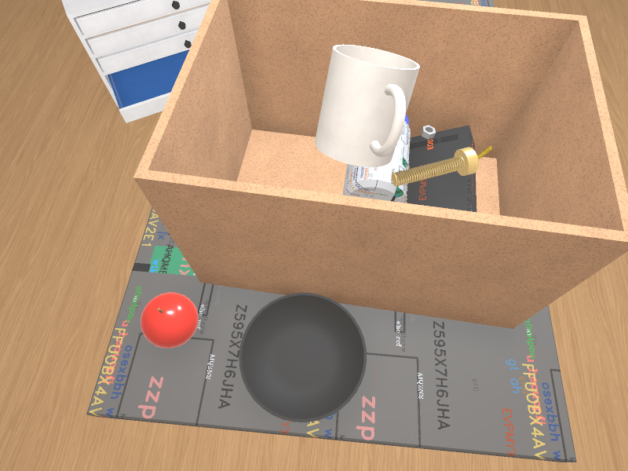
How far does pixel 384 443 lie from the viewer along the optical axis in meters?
0.442

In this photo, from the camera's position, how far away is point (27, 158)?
5.500ft

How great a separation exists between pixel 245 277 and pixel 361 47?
28.1 centimetres

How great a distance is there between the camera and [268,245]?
0.402 metres

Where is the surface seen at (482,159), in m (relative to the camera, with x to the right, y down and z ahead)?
(0.243, -0.110, 0.612)

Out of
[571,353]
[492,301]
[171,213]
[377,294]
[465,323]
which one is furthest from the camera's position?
[571,353]

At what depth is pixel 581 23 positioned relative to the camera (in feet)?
1.377

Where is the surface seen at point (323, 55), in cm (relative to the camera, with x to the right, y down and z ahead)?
(1.1, -21.5, 50.5)

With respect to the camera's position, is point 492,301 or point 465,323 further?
point 465,323

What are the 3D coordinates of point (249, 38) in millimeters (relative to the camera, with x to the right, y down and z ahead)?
(-76, -233, 500)

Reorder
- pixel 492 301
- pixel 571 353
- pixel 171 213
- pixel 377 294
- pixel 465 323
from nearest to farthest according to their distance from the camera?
1. pixel 171 213
2. pixel 492 301
3. pixel 377 294
4. pixel 465 323
5. pixel 571 353

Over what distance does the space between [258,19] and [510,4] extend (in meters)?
2.163

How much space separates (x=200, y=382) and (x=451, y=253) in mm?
306

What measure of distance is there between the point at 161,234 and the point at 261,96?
9.04 inches

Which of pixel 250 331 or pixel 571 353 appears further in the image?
pixel 571 353

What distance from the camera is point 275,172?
0.603 metres

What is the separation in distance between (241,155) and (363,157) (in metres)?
0.234

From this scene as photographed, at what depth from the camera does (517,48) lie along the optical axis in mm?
458

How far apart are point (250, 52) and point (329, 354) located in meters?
0.373

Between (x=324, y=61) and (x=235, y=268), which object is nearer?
(x=235, y=268)

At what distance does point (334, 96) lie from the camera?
411 mm

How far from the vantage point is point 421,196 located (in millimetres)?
518

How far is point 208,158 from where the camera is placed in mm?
469
